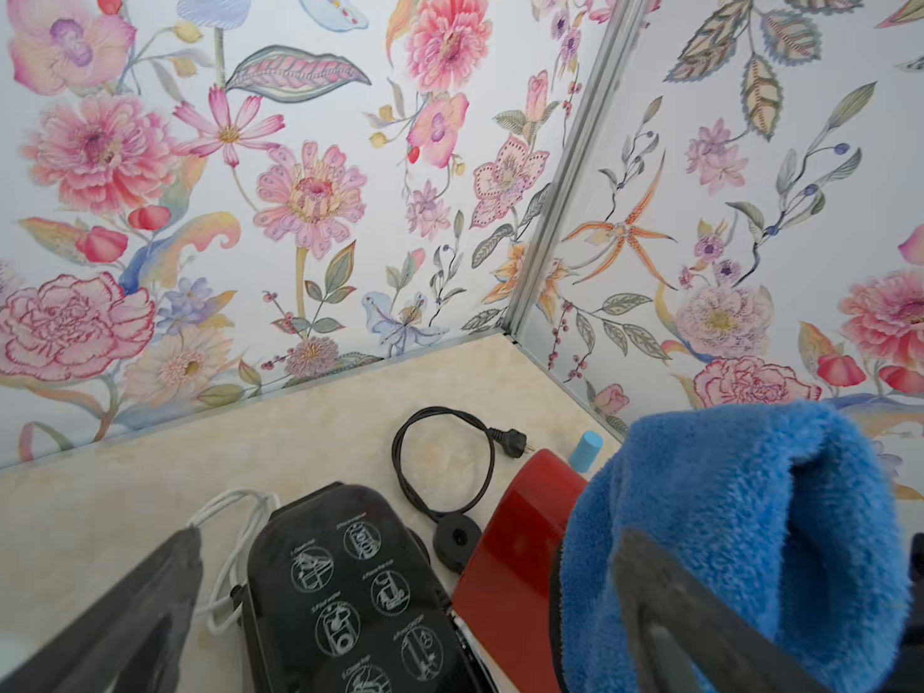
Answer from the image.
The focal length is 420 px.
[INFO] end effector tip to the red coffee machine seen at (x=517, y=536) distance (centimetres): 32.7
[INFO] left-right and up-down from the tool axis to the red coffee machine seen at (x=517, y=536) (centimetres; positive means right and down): 9.6, 24.8
